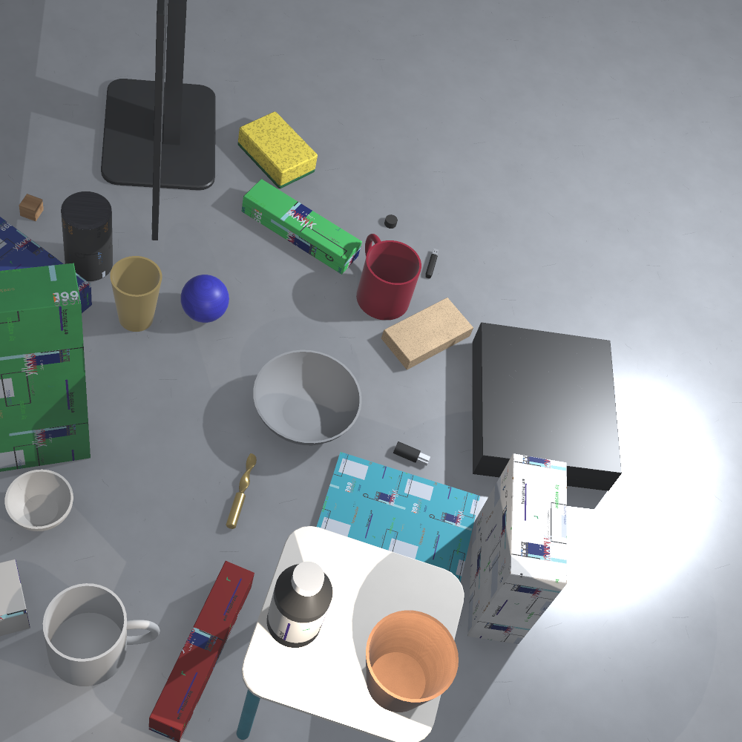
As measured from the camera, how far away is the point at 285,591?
43.10 inches

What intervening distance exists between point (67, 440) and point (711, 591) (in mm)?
856

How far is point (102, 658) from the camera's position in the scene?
49.16 inches

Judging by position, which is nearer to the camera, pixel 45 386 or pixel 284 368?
pixel 45 386

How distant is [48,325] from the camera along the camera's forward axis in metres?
1.205

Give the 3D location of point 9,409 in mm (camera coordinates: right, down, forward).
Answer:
(-416, 44, 1319)

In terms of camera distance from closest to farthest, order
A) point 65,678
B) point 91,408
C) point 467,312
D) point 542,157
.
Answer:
point 65,678 → point 91,408 → point 467,312 → point 542,157

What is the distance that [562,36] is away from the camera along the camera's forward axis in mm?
2085

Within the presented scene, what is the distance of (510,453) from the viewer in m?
1.515

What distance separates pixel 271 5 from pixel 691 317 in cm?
89.5

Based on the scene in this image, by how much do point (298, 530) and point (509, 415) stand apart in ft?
1.397

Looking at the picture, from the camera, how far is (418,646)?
1159 millimetres

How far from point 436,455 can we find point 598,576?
0.870 feet

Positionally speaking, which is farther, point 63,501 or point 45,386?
point 63,501

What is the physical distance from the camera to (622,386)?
1.675 m

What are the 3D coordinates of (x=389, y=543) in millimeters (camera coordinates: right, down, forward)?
(24, 220, 1461)

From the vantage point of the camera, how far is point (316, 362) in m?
1.564

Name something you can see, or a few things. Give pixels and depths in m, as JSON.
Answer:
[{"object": "ball", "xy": [205, 298], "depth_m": 1.558}, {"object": "bottle", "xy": [299, 605], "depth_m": 1.090}]
